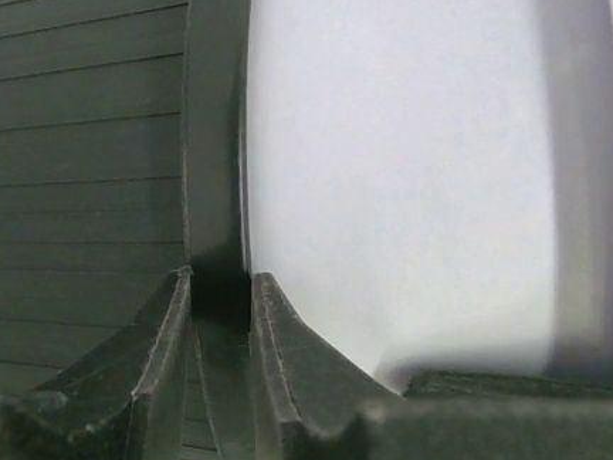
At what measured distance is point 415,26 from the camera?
0.457 ft

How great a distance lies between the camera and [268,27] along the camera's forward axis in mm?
145

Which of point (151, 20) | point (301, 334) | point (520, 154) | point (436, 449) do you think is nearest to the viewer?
point (436, 449)

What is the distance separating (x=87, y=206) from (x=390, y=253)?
7.9cm

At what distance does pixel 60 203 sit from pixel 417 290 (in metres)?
0.095

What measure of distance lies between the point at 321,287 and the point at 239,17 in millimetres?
66

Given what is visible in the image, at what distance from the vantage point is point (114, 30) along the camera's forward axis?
0.519 ft

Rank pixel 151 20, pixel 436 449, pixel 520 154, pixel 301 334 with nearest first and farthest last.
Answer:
pixel 436 449 → pixel 301 334 → pixel 520 154 → pixel 151 20

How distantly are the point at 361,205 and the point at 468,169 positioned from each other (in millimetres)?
24

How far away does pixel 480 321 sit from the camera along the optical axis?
0.138m

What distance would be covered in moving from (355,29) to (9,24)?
0.102 metres

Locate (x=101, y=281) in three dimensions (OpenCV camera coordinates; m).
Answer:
(-0.055, 0.014, 0.158)

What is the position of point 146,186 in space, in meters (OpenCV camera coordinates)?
(-0.041, -0.011, 0.153)

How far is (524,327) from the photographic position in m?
0.137

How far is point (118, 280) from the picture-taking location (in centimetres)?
15.7

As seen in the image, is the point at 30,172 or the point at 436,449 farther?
the point at 30,172

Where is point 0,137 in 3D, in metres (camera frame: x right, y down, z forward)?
(-0.086, -0.026, 0.162)

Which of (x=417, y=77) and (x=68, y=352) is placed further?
(x=68, y=352)

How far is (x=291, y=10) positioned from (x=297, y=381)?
0.312ft

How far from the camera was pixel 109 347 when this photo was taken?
0.311 feet

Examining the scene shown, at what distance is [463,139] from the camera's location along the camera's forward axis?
13.5 centimetres

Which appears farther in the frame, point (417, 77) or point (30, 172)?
point (30, 172)

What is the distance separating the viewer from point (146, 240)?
154 millimetres
